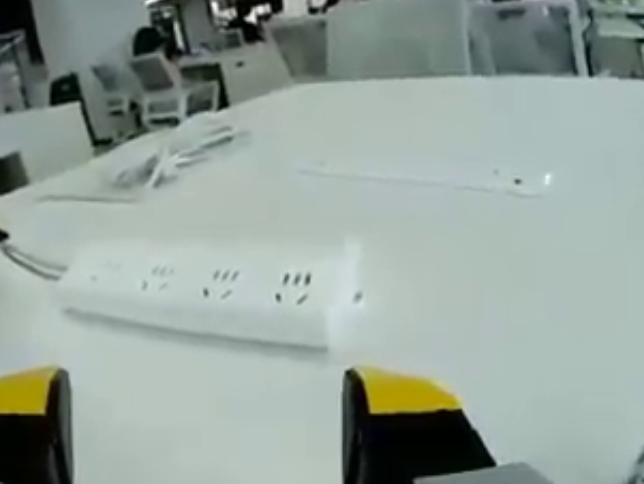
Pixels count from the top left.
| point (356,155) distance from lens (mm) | 537 |
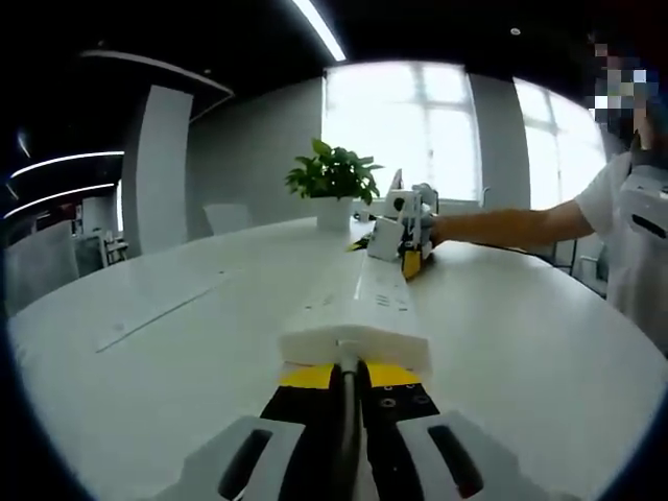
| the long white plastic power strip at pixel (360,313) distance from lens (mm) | 125 |
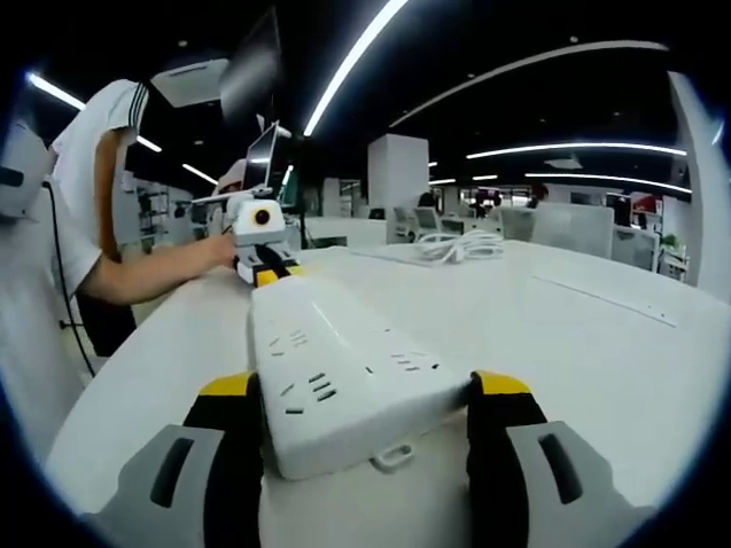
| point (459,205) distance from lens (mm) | 5236 |
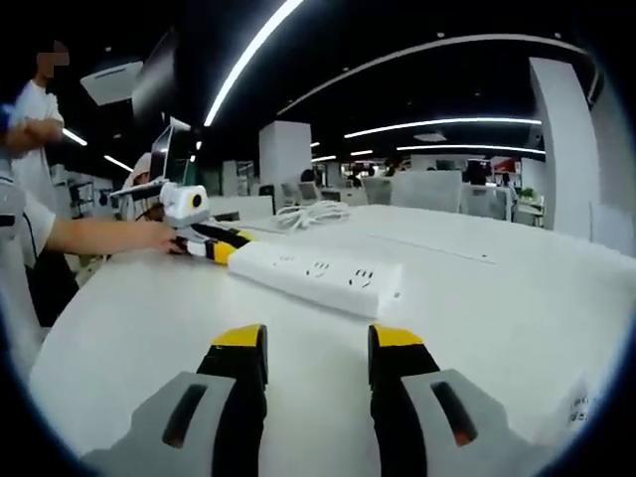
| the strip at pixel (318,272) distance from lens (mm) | 202 |
